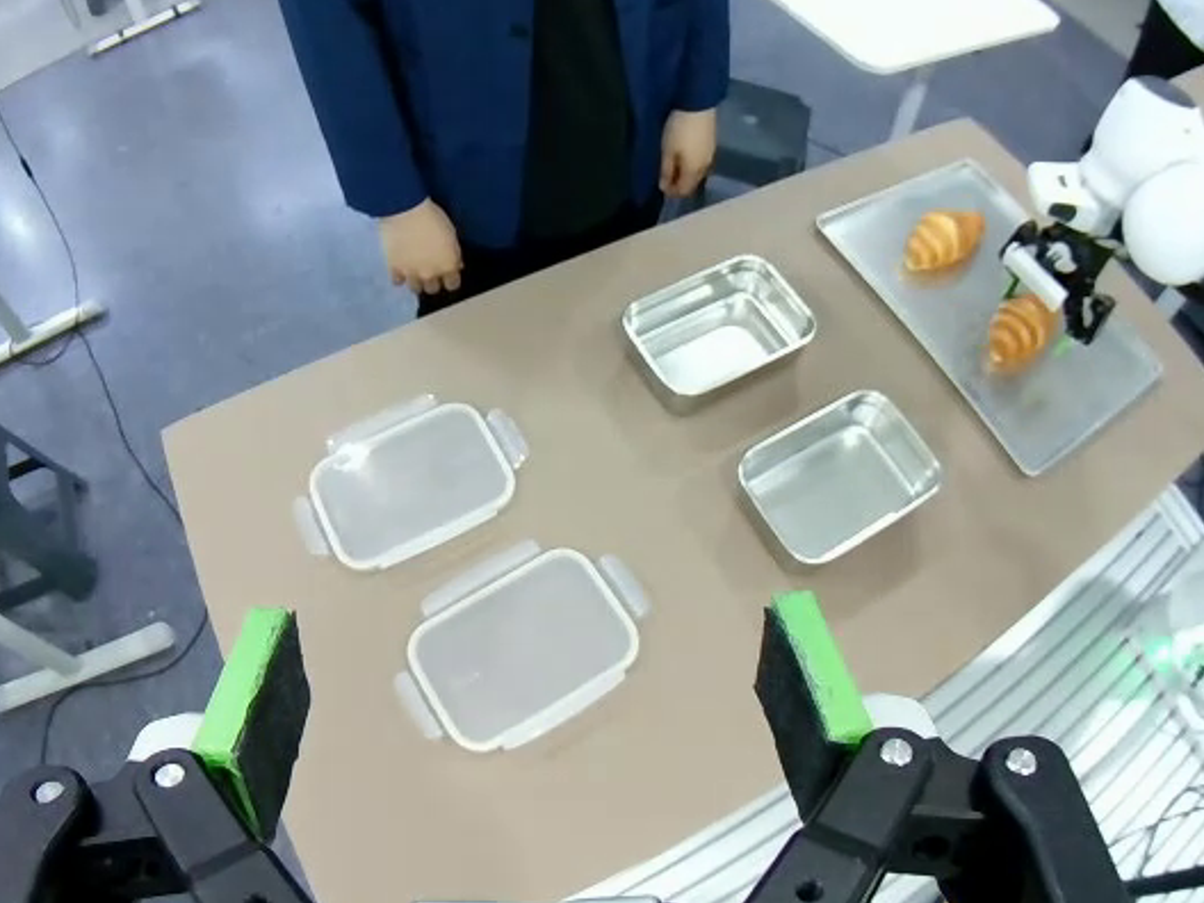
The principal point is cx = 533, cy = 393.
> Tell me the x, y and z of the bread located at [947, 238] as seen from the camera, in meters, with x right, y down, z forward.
[0.498, -0.186, 0.899]
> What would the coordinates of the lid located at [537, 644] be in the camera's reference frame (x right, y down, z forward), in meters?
[0.003, 0.223, 0.712]
